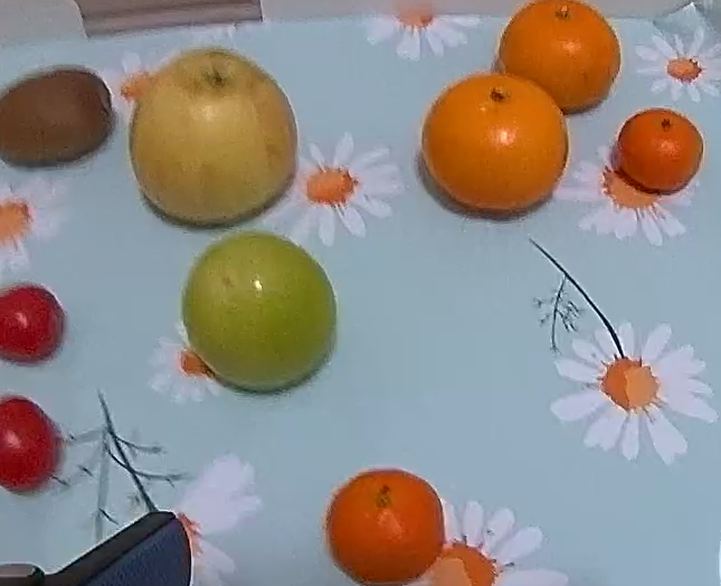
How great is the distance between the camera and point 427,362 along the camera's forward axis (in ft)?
1.016

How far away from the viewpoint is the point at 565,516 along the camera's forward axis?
268 mm

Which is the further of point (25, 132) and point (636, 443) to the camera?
point (25, 132)

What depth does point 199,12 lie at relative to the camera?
4.700ft

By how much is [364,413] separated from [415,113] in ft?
0.535

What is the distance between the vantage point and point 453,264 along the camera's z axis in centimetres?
33.8

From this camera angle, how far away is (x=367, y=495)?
247mm

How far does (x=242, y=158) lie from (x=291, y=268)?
2.72 inches

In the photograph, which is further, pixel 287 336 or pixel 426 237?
pixel 426 237

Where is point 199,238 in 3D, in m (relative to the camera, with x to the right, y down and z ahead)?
(-0.069, -0.023, 0.355)

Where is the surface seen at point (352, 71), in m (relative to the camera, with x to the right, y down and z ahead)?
(-0.005, -0.113, 0.415)

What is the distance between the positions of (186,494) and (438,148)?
0.551ft

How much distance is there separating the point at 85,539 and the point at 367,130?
0.731ft

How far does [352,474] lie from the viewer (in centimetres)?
28.3

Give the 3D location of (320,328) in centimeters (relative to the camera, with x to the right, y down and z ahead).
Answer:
(-1.4, 1.2, 28.5)

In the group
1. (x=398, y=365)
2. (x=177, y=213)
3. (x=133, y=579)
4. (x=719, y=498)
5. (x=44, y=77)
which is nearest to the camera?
(x=133, y=579)

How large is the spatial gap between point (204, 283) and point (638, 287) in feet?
0.562

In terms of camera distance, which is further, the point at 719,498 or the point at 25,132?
the point at 25,132

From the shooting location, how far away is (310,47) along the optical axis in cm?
42.8

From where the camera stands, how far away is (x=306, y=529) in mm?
272

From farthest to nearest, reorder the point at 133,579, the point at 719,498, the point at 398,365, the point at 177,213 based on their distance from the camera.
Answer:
1. the point at 177,213
2. the point at 398,365
3. the point at 719,498
4. the point at 133,579

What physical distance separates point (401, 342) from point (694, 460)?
0.385ft

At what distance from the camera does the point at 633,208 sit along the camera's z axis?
0.352 metres
